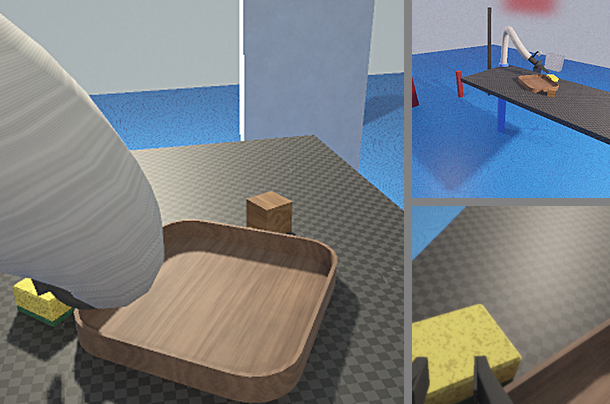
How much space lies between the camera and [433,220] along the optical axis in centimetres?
188.2

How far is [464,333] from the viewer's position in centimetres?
18.3

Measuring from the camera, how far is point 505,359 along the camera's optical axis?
17.4 centimetres

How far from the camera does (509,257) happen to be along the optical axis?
318 millimetres

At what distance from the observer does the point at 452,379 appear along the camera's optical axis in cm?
15.5

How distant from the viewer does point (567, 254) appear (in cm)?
34.6

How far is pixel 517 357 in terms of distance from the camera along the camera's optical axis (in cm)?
17.7

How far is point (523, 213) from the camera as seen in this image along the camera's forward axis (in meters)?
0.408

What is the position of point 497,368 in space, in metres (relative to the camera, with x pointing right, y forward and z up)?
(-0.008, 0.169, -0.039)

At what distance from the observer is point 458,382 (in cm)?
15.5
